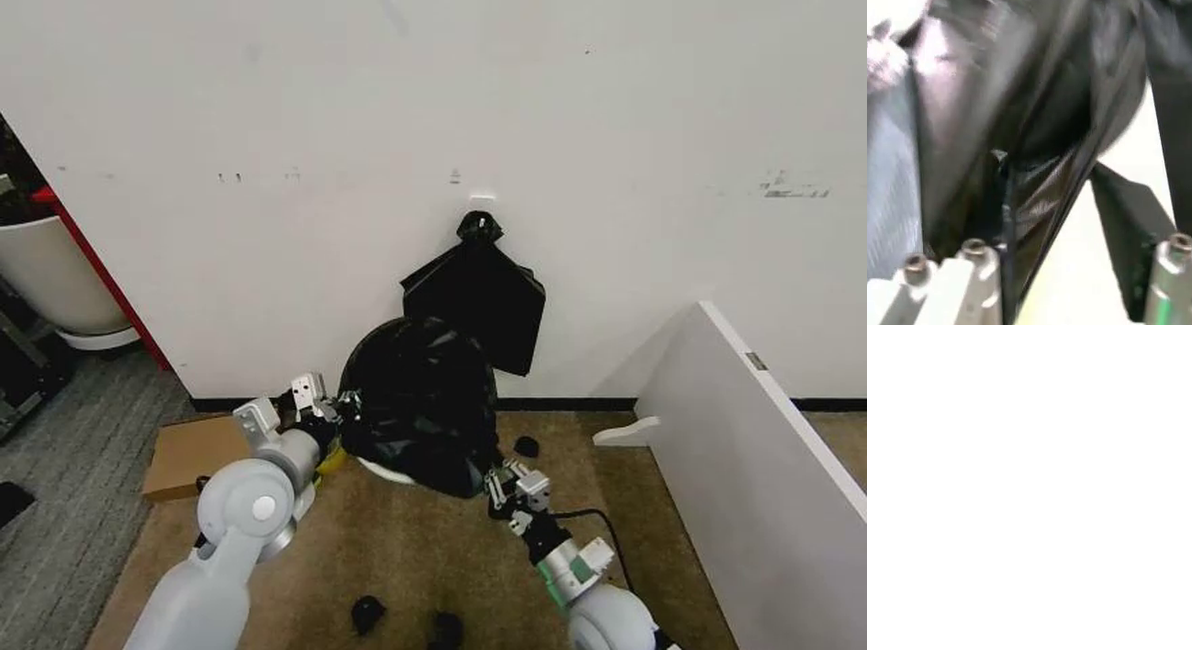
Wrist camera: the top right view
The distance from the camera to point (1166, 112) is three hundred ninety-one millimetres.
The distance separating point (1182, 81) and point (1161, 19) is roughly sixty-three millimetres.
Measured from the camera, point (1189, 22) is three hundred sixty-four millimetres away.
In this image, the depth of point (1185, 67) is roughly three hundred seventy-two millimetres.
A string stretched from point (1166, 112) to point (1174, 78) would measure thirty-two millimetres.
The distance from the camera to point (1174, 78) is three hundred eighty-one millimetres.
